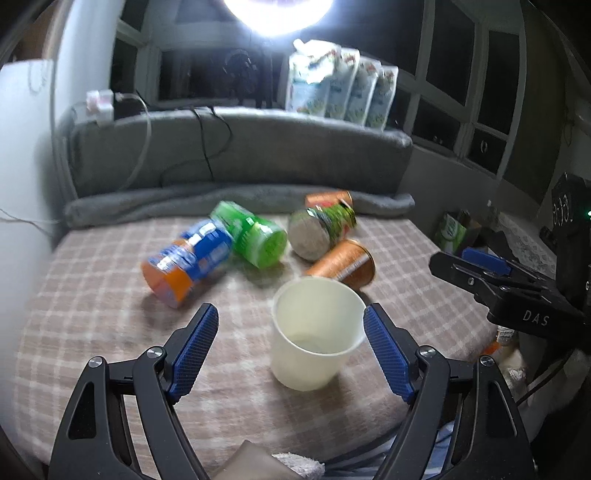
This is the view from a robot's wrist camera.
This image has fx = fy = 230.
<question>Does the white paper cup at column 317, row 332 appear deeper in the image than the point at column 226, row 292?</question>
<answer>No</answer>
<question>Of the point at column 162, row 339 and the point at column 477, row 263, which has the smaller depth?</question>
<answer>The point at column 477, row 263</answer>
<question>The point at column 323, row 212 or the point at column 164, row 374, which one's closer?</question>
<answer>The point at column 164, row 374</answer>
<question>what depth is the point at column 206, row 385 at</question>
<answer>176 millimetres</answer>
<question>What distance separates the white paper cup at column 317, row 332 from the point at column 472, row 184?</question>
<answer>859 millimetres</answer>
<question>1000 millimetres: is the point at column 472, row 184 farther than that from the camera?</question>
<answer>No</answer>
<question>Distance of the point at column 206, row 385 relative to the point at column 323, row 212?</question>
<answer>262 millimetres</answer>
